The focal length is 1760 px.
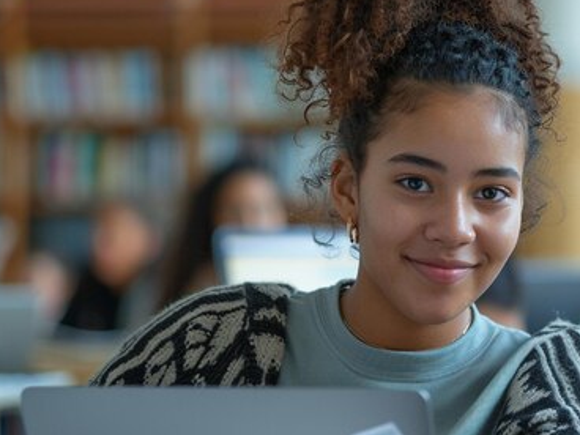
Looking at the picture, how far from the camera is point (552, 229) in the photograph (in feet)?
17.7

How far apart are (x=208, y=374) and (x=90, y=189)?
570 centimetres

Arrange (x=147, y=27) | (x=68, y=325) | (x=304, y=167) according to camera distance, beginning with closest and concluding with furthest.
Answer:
(x=304, y=167) < (x=68, y=325) < (x=147, y=27)

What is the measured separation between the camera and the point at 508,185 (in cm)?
159

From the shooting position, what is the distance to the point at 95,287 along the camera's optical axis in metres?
6.17

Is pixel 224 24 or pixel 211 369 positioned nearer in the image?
pixel 211 369

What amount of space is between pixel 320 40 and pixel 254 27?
5.48m

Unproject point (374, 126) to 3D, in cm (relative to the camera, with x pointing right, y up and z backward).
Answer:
(8, 8, -163)

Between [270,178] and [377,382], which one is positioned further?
[270,178]

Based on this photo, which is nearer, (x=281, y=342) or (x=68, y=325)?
(x=281, y=342)

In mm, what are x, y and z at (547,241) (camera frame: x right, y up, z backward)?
(794, -75, -5417)

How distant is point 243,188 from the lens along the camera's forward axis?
4.55 meters

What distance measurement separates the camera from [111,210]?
261 inches

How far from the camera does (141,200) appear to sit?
23.8 feet

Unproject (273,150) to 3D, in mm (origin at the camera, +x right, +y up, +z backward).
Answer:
(-68, 276, -7260)

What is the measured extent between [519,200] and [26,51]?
5870mm

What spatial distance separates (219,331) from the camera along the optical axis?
1.71 metres

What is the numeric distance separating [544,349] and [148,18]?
18.8ft

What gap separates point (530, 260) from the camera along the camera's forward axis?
5449 millimetres

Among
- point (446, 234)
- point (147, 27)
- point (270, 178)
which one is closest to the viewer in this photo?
point (446, 234)

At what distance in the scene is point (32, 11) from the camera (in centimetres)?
719

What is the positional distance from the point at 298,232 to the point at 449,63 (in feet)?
5.85

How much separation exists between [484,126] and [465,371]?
9.3 inches
